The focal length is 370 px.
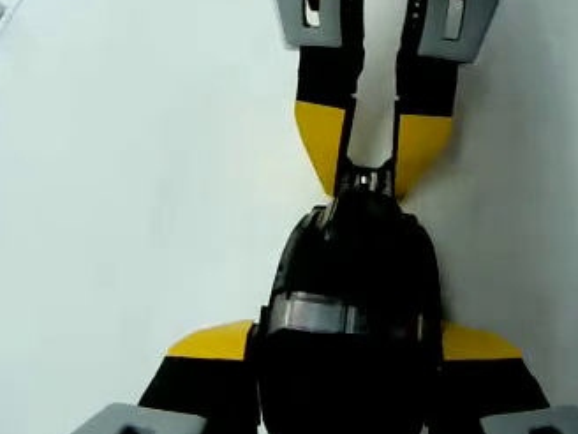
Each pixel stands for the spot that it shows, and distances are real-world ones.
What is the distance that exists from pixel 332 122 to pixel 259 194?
60mm

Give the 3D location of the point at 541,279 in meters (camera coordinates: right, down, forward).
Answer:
(0.125, 0.037, 0.156)

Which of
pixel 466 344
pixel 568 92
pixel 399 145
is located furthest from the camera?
pixel 568 92

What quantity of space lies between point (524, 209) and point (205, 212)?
165mm

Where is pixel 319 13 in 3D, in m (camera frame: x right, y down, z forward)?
(0.009, -0.073, 0.120)

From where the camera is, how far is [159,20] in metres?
0.231

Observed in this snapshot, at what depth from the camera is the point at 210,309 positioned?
17.9 centimetres

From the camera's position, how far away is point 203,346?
10.0 cm

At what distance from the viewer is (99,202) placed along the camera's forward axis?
0.661 ft

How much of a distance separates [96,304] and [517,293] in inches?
8.70

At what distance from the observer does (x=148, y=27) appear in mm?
231

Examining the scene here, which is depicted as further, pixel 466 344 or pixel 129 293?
pixel 129 293

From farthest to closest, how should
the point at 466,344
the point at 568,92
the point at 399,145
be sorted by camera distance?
the point at 568,92 → the point at 399,145 → the point at 466,344

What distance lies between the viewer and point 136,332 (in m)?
0.179

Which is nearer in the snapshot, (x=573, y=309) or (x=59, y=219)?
(x=573, y=309)

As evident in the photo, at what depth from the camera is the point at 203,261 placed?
18.5 centimetres

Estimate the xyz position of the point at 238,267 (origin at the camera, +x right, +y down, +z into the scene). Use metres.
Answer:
(-0.025, 0.025, 0.182)

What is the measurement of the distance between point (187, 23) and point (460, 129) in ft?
0.623

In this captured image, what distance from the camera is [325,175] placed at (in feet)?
0.540

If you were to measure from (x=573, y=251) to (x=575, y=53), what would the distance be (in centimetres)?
13.5

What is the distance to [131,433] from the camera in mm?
63

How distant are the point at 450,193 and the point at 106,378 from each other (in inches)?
8.23
